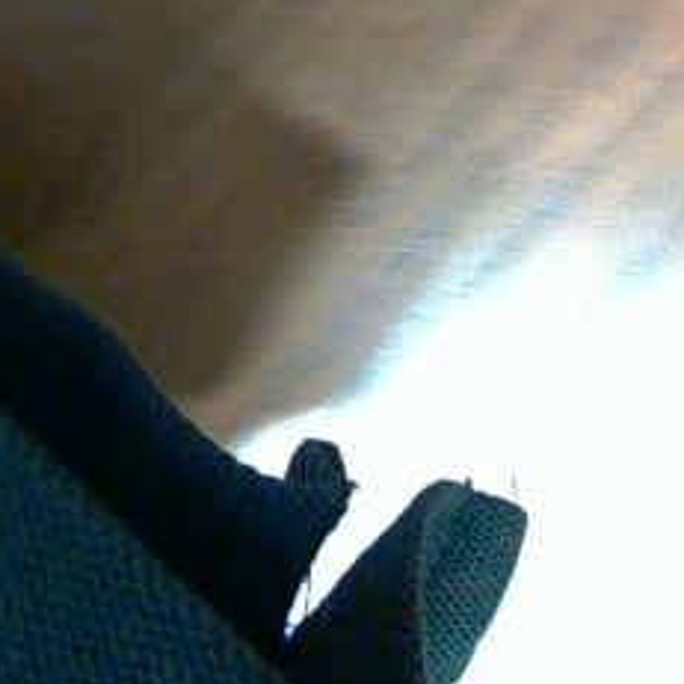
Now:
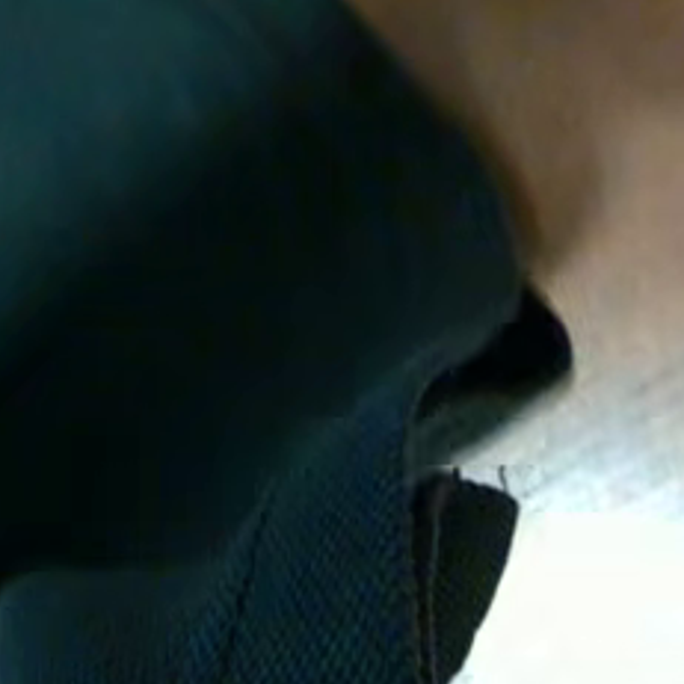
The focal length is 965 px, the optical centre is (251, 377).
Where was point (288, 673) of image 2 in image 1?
on the gripper
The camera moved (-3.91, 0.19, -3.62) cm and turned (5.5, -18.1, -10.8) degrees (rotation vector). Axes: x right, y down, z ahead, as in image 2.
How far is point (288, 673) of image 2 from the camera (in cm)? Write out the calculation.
Match in image 1: it moves with the camera, so can't triangulate
Depth ≈ 8.2 cm
